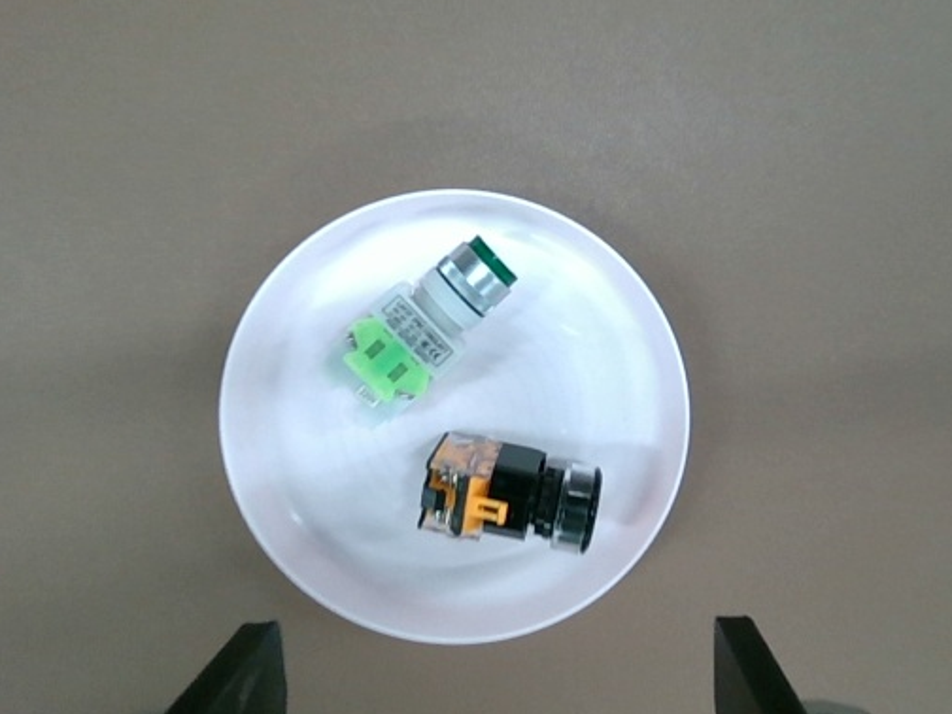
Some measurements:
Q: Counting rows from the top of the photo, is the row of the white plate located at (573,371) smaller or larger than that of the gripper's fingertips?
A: smaller
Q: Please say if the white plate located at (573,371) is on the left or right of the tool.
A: right
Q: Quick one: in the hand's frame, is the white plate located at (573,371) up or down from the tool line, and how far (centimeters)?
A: up by 4 centimeters
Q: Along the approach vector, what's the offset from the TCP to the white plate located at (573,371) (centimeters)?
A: 15 centimeters
